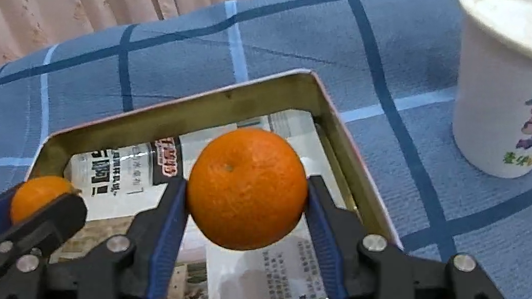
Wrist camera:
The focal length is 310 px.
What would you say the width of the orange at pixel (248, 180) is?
Something like 4cm.
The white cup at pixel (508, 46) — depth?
10cm.
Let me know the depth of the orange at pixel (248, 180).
10cm, roughly.
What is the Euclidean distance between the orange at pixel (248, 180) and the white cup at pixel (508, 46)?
13cm
